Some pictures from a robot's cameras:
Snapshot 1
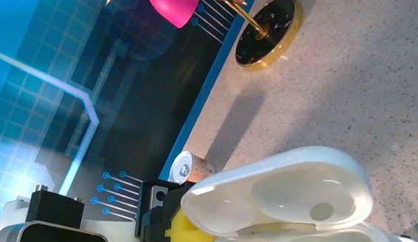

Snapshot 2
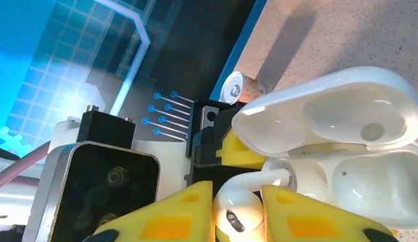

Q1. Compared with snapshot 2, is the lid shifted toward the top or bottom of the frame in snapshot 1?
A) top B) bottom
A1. B

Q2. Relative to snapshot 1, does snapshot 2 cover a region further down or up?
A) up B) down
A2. B

